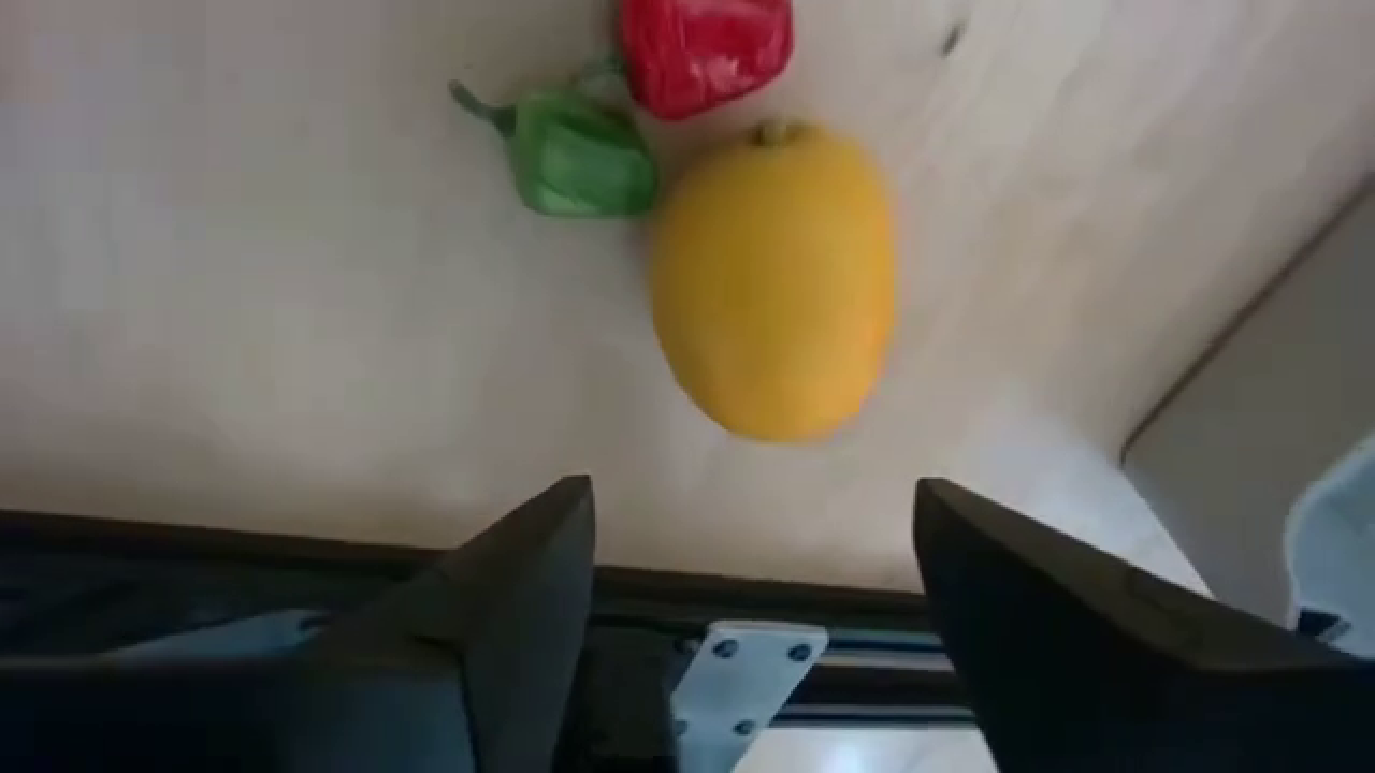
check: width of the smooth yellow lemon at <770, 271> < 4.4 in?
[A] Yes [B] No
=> A
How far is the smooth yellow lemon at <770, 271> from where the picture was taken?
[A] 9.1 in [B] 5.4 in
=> B
